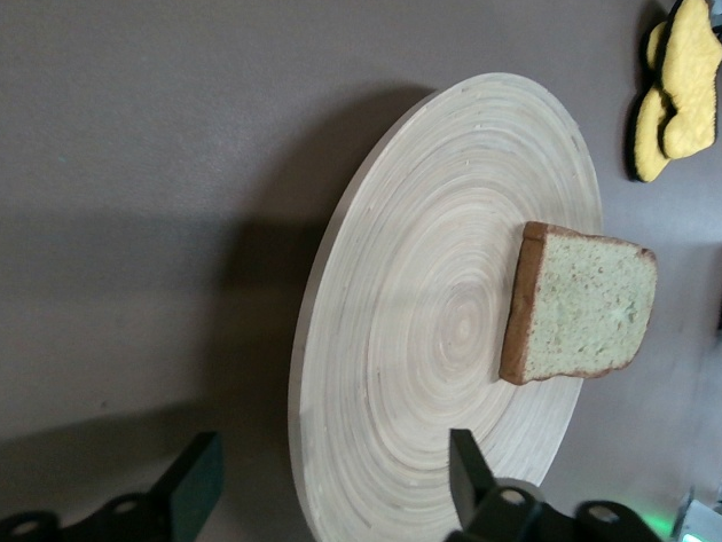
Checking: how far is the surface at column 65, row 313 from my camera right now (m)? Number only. 0.150
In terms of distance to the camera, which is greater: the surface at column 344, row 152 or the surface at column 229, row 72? surface at column 344, row 152
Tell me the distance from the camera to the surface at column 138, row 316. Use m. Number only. 0.166
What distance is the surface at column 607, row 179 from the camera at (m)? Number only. 0.454
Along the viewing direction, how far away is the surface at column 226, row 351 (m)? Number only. 0.192
